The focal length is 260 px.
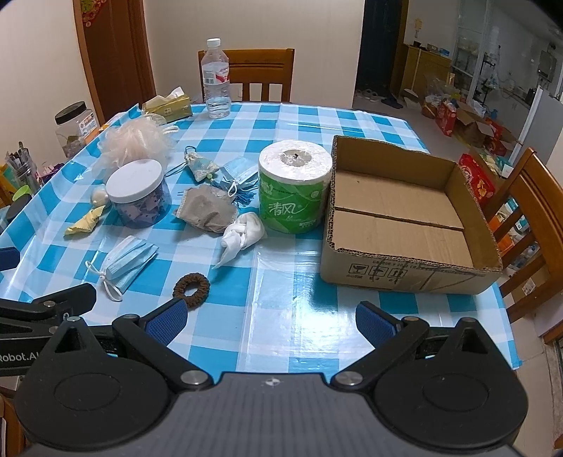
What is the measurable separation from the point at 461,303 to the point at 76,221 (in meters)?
0.664

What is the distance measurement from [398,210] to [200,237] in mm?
315

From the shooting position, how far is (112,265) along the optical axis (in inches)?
11.32

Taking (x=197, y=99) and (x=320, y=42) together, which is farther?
(x=197, y=99)

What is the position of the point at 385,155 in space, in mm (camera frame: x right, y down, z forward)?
(202, -156, 423)

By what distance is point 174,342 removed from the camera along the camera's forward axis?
271mm

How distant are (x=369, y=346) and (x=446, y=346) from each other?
232 mm

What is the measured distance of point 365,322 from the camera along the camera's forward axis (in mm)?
121

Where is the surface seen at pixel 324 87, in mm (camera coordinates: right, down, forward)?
(436, -1311, 1916)

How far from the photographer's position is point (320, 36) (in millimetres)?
1559

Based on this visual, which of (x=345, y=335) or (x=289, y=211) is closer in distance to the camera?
(x=345, y=335)

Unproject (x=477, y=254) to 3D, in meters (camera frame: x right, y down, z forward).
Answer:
(0.315, 0.019, 0.314)

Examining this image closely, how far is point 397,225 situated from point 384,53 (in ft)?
13.053

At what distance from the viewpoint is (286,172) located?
31.0cm

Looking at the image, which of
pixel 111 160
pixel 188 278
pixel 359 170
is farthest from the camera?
pixel 359 170

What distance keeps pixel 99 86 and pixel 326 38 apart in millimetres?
1970

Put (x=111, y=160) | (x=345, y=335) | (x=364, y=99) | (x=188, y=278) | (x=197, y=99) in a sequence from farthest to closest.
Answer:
(x=364, y=99)
(x=197, y=99)
(x=111, y=160)
(x=188, y=278)
(x=345, y=335)

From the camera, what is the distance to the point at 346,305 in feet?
1.000

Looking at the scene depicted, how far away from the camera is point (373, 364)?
6.2cm

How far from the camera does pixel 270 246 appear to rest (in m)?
0.363

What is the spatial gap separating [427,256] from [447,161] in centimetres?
21.1

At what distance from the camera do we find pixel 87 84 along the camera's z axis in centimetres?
108.2

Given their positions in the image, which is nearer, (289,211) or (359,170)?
(289,211)
